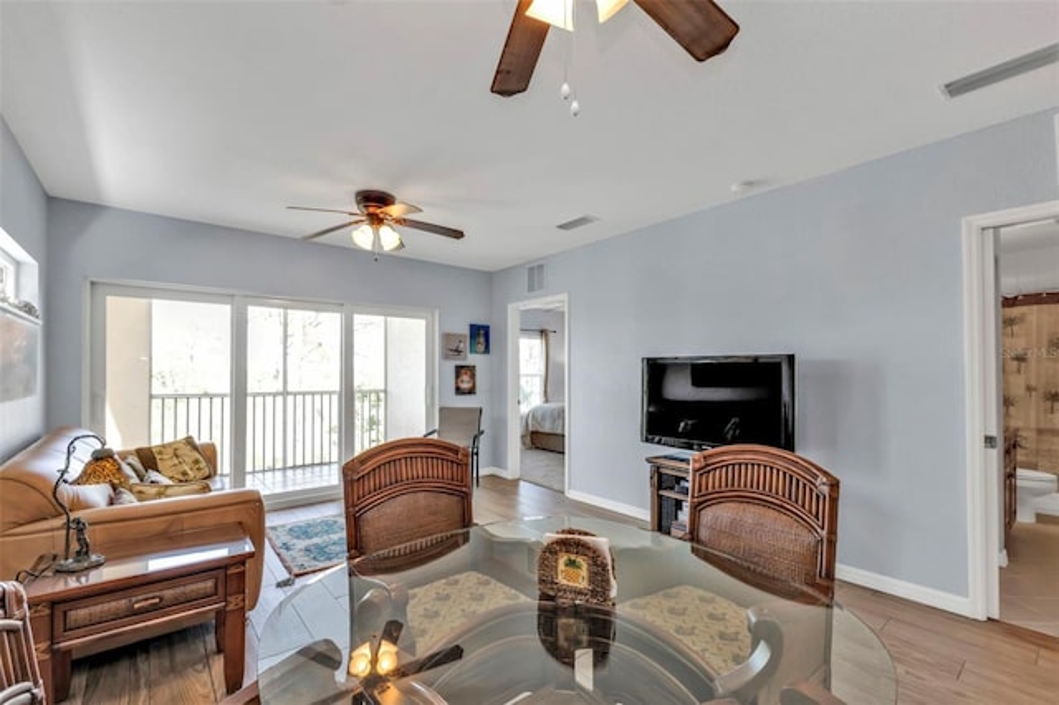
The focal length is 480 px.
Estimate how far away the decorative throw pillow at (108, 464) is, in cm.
176.3
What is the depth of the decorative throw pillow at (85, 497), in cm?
213.9
